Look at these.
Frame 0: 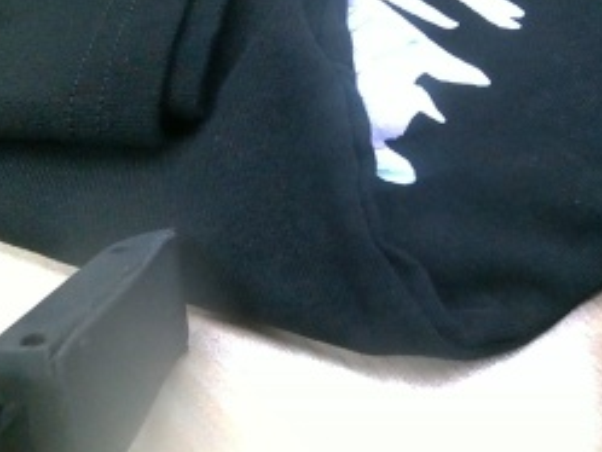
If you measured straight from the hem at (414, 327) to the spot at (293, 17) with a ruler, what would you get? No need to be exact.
7 centimeters.

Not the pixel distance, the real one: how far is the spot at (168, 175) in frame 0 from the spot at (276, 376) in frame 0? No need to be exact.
4 centimeters.

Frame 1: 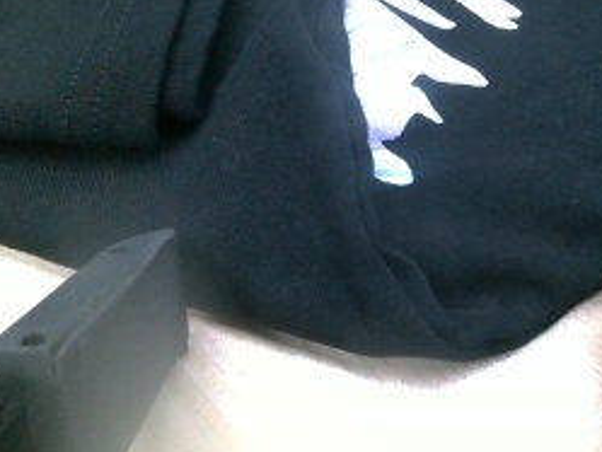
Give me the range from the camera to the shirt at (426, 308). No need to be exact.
9 centimeters.

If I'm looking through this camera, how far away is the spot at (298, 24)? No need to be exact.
12 centimeters.

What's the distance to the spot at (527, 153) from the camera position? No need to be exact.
11 centimeters.

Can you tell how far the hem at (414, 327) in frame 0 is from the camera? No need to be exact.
8 centimeters.

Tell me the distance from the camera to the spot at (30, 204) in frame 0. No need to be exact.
10 centimeters.

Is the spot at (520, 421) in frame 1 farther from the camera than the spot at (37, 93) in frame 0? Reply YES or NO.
NO.

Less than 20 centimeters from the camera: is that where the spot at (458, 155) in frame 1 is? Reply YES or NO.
YES.

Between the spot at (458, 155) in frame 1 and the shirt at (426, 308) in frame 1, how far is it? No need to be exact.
4 centimeters.

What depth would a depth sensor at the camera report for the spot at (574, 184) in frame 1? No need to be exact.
11 centimeters.

